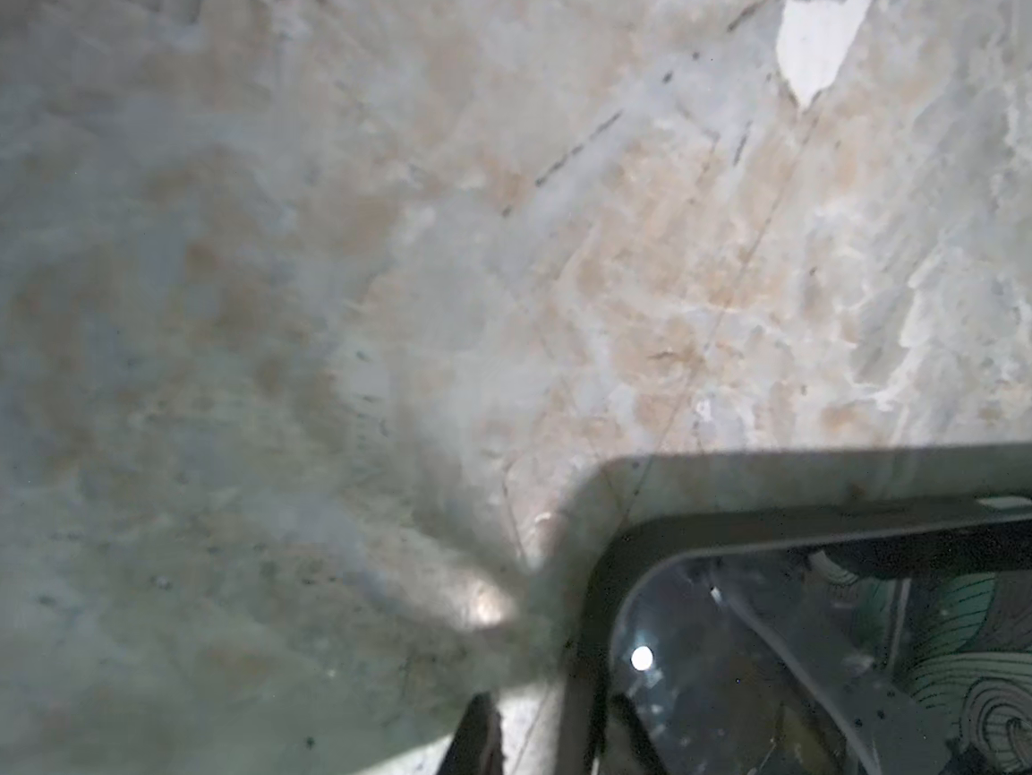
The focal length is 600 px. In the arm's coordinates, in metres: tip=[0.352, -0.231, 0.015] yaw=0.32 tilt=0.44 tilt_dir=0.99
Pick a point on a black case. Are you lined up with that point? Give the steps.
Black case: at (860, 527)
Spot straight below the gripper: (522, 691)
Error right in the picture ≈ 0.059 m
Error up in the picture ≈ 0.024 m
Picture right, in the arm's axes = (cos(yaw), sin(yaw)) = (cos(0.32), sin(0.32)) = (0.949, 0.315)
Picture up, in the arm's axes = (-sin(yaw), cos(yaw)) = (-0.315, 0.949)
Move = error right * picture right + error up * picture up = 0.059 * (0.949, 0.315) + 0.024 * (-0.315, 0.949) = (0.048, 0.041) m
New position = tip + move = (0.352, -0.231) + (0.048, 0.041) = (0.400, -0.190) m
Distance to move = sqrt(0.048^2 + 0.041^2) = 0.063 m
Lined up (within 0.02 m)? 0.063 >= 0.02, so no
